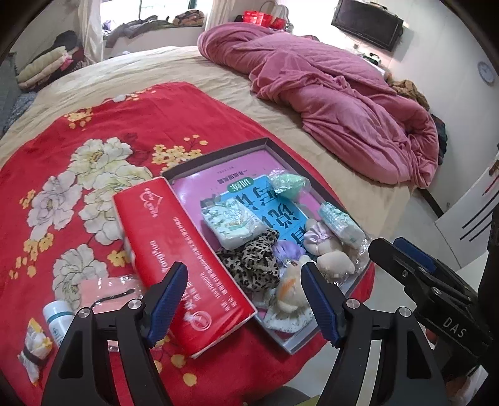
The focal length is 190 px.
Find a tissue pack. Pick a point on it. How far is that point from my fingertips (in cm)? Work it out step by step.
Where the fingertips would meet: pixel (245, 264), depth ≈ 13.1 cm
Tissue pack: pixel (232, 223), depth ≈ 23.1 cm
Forward = object depth - fingertip depth = 23.1 - 13.1 = 10.0 cm
Right of the fingertips ≈ -1.6 cm
Down from the fingertips ≈ -2.3 cm
Straight-line distance = sqrt(forward^2 + right^2 + down^2) = sqrt(10.0^2 + (-1.6)^2 + (-2.3)^2) = 10.4 cm
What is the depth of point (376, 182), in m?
0.441
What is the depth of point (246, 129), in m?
0.420
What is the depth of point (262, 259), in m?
0.189
